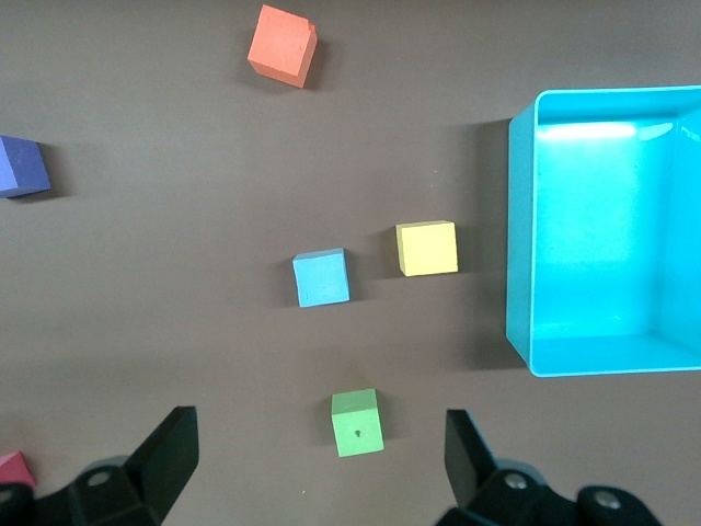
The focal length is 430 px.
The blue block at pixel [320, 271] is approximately 5.9 centimeters in width.
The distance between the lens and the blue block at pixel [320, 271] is 50.7 centimeters.
